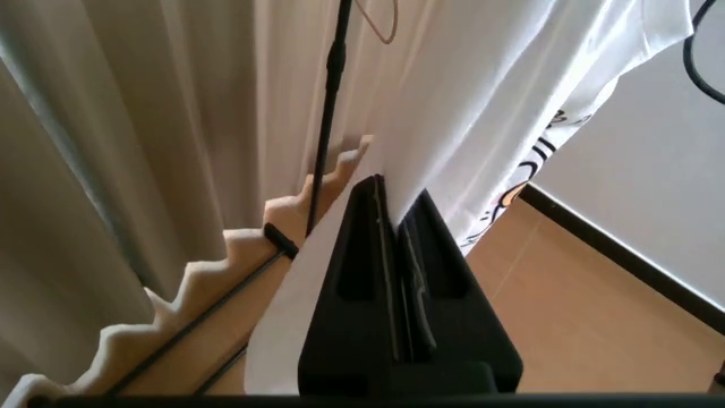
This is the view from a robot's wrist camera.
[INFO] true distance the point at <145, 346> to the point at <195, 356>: 14 centimeters.
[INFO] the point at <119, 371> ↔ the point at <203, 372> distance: 22 centimeters.
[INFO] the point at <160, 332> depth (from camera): 107 centimeters.
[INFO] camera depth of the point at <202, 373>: 103 centimeters.
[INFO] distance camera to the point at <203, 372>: 103 centimeters.
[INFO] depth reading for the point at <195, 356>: 105 centimeters.
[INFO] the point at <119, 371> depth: 99 centimeters.
